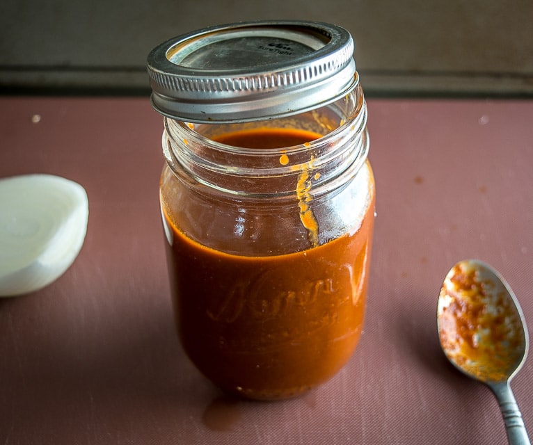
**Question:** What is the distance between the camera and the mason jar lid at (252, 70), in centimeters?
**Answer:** 27.0cm

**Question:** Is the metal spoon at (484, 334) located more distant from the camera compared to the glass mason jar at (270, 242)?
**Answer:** Yep

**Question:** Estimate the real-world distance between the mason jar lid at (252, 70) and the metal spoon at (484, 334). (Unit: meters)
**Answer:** 0.176m

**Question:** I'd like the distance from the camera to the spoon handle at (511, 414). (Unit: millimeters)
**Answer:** 334mm

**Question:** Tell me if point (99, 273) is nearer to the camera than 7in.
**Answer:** Nope

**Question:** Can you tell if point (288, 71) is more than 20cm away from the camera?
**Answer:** Yep

